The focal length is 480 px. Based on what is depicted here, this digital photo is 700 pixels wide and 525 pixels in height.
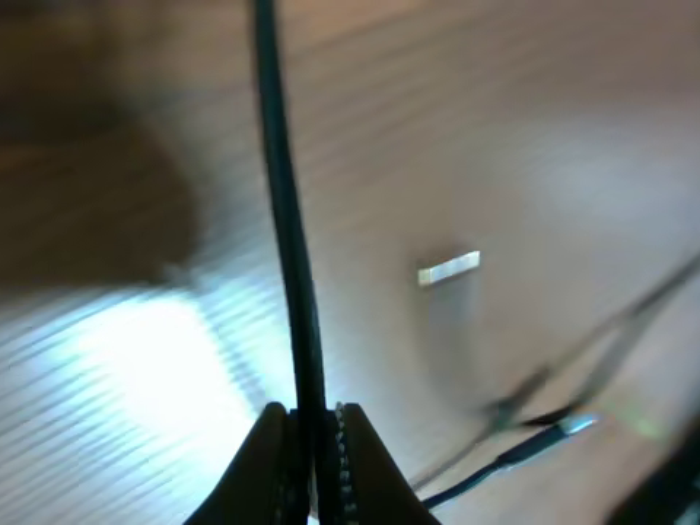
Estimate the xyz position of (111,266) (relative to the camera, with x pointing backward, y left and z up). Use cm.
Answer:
(-10.1, 5.3, -0.1)

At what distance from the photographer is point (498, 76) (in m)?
0.14

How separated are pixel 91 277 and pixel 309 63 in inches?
2.73

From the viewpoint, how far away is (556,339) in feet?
0.73

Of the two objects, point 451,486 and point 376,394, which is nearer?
point 376,394

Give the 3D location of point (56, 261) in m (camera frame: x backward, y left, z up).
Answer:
(-0.094, 0.061, 0.000)

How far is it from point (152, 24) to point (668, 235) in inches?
10.07

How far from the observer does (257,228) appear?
0.386 feet

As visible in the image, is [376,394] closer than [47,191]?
No

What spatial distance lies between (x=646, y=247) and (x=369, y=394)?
0.541ft

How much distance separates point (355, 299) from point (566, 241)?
0.339 feet

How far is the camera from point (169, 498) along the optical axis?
0.436ft

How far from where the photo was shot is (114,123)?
0.09 meters

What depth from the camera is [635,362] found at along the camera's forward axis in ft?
0.94

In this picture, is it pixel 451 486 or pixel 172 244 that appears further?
pixel 451 486

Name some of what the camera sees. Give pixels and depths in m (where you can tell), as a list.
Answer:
- black cable (283, 219)
- silver plug (449, 269): 0.164 m

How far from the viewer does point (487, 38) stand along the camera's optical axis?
0.14 m

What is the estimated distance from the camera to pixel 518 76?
0.15 meters
